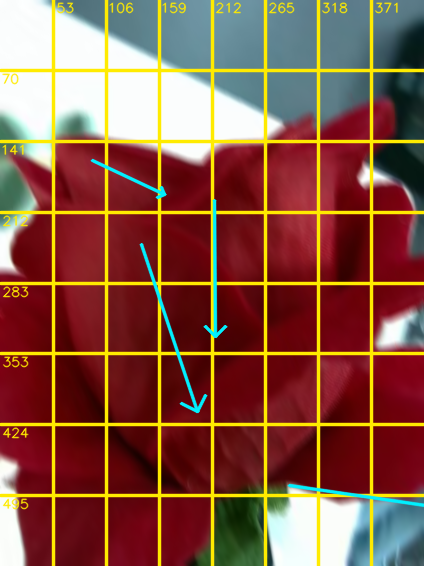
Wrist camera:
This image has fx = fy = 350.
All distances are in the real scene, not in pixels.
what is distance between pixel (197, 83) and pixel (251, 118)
Roughly 69 millimeters
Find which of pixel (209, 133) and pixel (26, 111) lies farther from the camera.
Pixel (209, 133)
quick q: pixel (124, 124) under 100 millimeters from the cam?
No
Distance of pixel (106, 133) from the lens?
Roughly 307 millimeters
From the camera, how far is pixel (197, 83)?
Roughly 342 millimeters
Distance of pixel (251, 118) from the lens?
Roughly 375 millimeters
